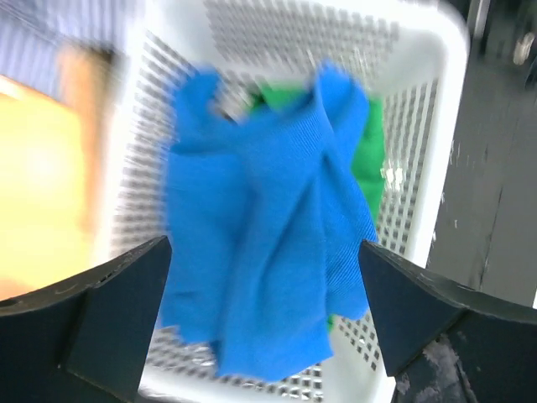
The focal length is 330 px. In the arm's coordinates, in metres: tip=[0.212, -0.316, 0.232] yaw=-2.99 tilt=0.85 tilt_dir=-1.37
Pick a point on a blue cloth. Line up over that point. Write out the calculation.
Blue cloth: at (269, 216)
Going straight down, the gripper lands at: (271, 233)
Gap right in the image ~ -0.001 m
Gap up in the image ~ 0.010 m
Image right, in the arm's axes = (cos(yaw), sin(yaw)) = (cos(-2.99), sin(-2.99)) = (-0.989, -0.151)
Image up, in the arm's axes = (-sin(yaw), cos(yaw)) = (0.151, -0.989)
Move = gap right * image right + gap up * image up = -0.001 * (-0.989, -0.151) + 0.010 * (0.151, -0.989) = (0.002, -0.010) m
New position = tip + move = (0.212, -0.316) + (0.002, -0.010) = (0.214, -0.326) m
Distance to move = sqrt(0.002**2 + (-0.010)**2) = 0.010 m
Lined up before the move (within 0.02 m)? 0.010 < 0.02, so yes
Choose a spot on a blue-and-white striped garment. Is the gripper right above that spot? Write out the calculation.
Blue-and-white striped garment: at (36, 27)
Going straight down, the gripper lands at: (271, 233)
Gap right in the image ~ -0.238 m
Gap up in the image ~ 0.187 m
Image right, in the arm's axes = (cos(yaw), sin(yaw)) = (cos(-2.99), sin(-2.99)) = (-0.989, -0.151)
Image up, in the arm's axes = (-sin(yaw), cos(yaw)) = (0.151, -0.989)
Move = gap right * image right + gap up * image up = -0.238 * (-0.989, -0.151) + 0.187 * (0.151, -0.989) = (0.264, -0.149) m
New position = tip + move = (0.212, -0.316) + (0.264, -0.149) = (0.476, -0.465) m
Distance to move = sqrt(0.264**2 + (-0.149)**2) = 0.303 m
Lined up (within 0.02 m)? 0.303 >= 0.02, so no
